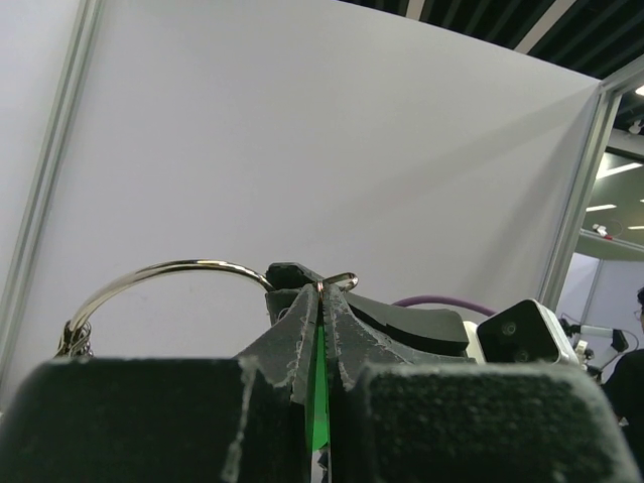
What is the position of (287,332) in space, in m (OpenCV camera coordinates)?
(-0.008, 0.022, 0.096)

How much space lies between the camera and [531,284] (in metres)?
0.762

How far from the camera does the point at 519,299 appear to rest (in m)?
0.763

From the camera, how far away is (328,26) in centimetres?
75.0

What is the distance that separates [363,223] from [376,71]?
0.290m

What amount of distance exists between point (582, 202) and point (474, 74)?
0.321m

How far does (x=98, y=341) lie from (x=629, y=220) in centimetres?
454.0

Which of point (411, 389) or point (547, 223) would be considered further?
point (547, 223)

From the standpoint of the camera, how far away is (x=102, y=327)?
0.802 meters

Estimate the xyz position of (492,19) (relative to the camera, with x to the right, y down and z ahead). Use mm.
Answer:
(1188, -1546, 2736)

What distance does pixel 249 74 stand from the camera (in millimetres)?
757

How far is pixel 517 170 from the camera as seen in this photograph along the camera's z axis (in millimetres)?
755

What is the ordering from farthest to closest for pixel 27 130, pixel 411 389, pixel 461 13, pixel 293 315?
pixel 461 13
pixel 27 130
pixel 293 315
pixel 411 389

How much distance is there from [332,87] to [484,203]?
1.202ft

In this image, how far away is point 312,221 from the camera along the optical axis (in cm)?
76.4

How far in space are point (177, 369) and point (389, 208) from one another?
0.743 meters

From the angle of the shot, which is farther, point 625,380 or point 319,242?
point 625,380

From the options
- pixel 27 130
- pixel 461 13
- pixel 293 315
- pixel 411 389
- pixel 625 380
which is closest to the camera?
pixel 411 389

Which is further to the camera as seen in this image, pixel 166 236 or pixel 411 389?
pixel 166 236

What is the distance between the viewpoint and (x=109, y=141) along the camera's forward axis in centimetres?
77.6

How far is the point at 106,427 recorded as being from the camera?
1.22 inches

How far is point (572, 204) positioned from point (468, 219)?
20.3 cm

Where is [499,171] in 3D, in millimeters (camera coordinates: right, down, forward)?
(341, -133, 755)
